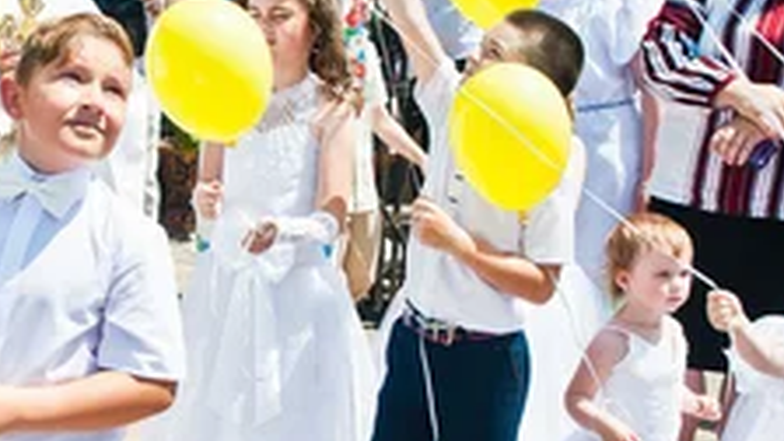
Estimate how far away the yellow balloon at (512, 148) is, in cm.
284.6
